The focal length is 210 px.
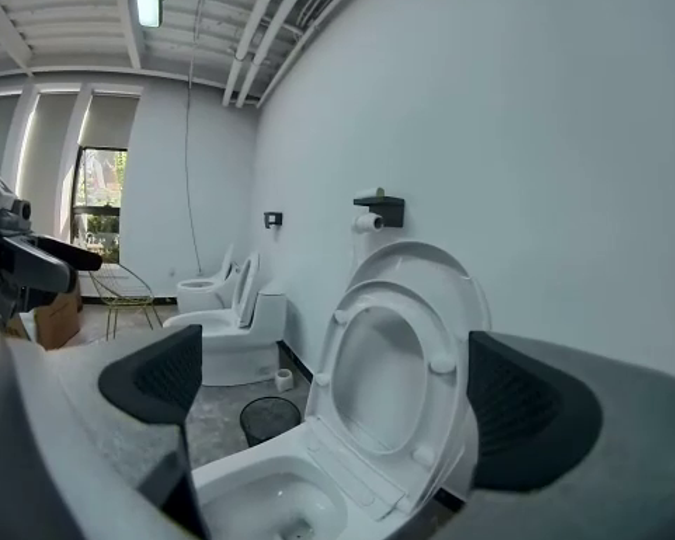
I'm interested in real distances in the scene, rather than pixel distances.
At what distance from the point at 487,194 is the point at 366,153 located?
516 millimetres

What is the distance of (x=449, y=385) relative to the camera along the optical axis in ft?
1.015

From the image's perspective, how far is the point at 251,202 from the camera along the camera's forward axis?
2254mm

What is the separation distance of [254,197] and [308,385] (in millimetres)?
1913

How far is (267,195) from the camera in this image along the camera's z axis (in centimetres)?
181.5

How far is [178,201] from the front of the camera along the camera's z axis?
193.6cm

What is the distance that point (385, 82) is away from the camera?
0.643 meters

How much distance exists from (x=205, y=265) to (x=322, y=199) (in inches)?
75.04

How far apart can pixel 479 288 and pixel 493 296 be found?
206 mm

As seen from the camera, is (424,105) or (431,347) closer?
(431,347)

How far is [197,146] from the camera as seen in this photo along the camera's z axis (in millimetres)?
1889

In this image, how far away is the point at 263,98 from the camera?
183.3cm

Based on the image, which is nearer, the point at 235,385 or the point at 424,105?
the point at 424,105

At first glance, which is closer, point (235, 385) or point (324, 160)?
point (324, 160)

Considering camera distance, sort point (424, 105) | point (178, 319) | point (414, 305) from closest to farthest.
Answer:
point (414, 305)
point (424, 105)
point (178, 319)

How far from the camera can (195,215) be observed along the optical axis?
6.800ft

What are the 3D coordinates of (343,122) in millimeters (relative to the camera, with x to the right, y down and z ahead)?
(32, -722, 884)

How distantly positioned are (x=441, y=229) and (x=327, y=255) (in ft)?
1.996

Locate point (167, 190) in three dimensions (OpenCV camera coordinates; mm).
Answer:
(-1889, -809, 1839)

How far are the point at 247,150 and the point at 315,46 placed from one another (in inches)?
59.99

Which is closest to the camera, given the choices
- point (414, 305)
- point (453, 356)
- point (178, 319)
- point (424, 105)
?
point (453, 356)

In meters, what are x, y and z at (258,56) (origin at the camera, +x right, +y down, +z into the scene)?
(-0.681, -1.788, 1.178)

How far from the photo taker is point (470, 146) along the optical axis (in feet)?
1.515
